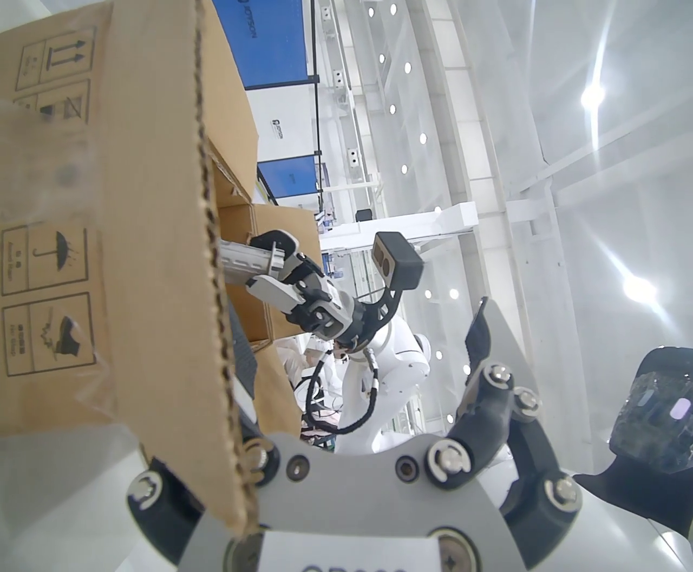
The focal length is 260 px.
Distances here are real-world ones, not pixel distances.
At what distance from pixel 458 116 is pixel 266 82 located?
397.0cm

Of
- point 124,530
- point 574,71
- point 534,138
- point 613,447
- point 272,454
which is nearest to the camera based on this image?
point 272,454

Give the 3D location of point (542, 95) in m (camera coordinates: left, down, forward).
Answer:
(-3.066, -3.084, 3.926)

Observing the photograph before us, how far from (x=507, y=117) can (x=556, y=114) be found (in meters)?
0.891

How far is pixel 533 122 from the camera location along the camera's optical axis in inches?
163.81

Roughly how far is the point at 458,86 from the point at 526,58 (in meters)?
1.260

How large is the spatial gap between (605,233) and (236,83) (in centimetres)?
520.5

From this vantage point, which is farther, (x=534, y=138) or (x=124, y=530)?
(x=534, y=138)

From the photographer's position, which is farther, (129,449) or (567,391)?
(567,391)

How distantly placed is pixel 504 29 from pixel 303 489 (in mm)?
6683

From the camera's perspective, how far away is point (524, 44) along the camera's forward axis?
3.938 metres

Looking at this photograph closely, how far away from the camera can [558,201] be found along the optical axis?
4211 mm

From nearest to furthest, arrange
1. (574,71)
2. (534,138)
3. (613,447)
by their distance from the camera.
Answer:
(613,447), (574,71), (534,138)

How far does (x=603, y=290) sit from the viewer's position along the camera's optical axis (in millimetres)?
3806

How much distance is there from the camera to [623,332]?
3.621 metres

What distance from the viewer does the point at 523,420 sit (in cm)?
7.7

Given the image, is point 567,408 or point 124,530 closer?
point 124,530

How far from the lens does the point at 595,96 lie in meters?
3.306

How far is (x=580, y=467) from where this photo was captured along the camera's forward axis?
435.1 cm

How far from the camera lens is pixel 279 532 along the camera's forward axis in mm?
49

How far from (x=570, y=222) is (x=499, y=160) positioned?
177.2 cm

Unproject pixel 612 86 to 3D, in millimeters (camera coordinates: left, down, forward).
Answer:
(-3593, -2765, 3130)

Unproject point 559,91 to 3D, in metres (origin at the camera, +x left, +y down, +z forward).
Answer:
(-3.186, -3.010, 3.694)
